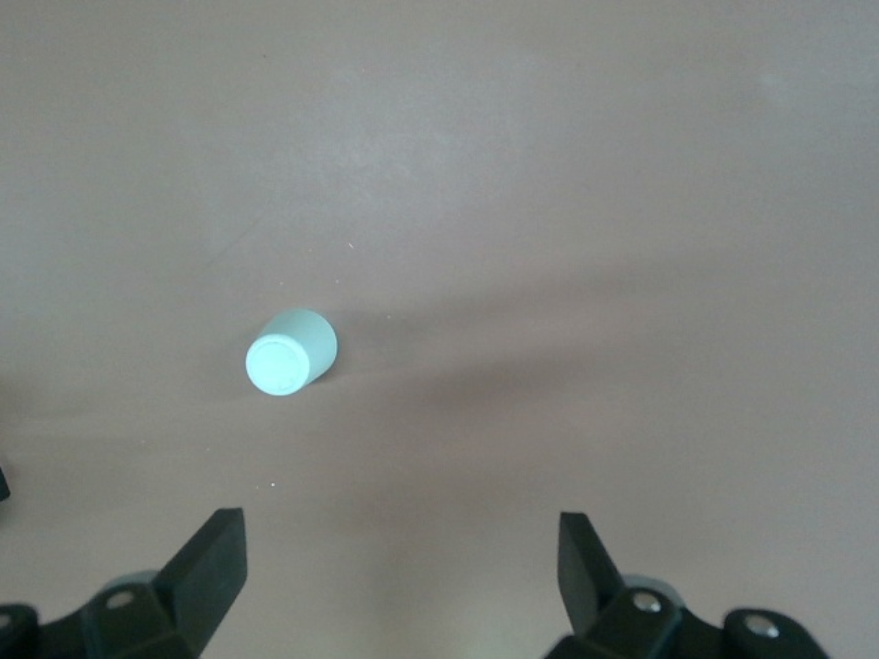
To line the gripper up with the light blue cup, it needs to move 11 centimetres to the left.
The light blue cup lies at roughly 46 centimetres from the camera.
